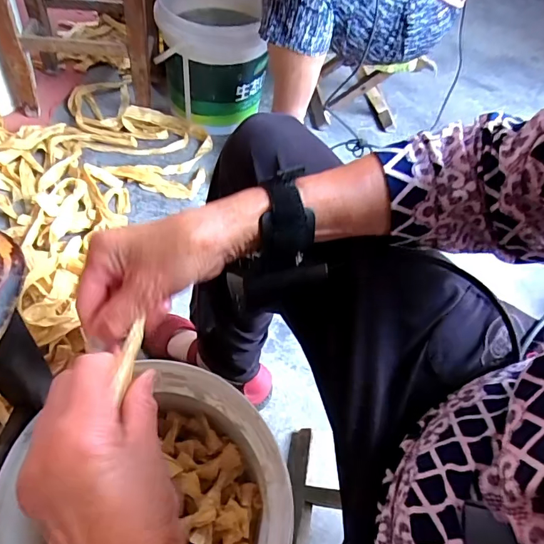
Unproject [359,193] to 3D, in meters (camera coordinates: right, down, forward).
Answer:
(0.055, -0.052, 0.299)

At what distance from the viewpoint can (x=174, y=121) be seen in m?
1.043

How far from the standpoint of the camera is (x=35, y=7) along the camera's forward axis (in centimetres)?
95.1

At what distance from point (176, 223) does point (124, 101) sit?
3.090 ft

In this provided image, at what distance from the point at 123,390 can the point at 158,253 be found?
0.082 m

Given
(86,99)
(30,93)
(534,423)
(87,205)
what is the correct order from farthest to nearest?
1. (86,99)
2. (30,93)
3. (87,205)
4. (534,423)

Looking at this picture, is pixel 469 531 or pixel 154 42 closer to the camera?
pixel 469 531

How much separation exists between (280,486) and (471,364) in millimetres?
204

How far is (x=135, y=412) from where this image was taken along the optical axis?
0.771ft

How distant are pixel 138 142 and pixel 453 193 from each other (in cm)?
85.5

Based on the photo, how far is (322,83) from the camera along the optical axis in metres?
1.218

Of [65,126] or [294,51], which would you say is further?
[65,126]

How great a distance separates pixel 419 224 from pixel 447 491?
167 millimetres

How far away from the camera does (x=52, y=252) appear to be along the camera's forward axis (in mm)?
757

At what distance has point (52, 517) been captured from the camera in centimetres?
18.9

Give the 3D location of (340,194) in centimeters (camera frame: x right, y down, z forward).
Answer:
(4.3, -5.1, 29.7)

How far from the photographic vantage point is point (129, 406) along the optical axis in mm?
237

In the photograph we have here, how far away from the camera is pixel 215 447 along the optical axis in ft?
1.633

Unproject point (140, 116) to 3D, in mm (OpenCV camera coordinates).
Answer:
(-312, -366, 1009)

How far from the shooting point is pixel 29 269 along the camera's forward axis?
0.695 meters

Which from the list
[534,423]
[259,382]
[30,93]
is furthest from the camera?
[30,93]

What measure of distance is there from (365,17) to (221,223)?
688 mm

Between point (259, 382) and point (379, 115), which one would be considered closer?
point (259, 382)
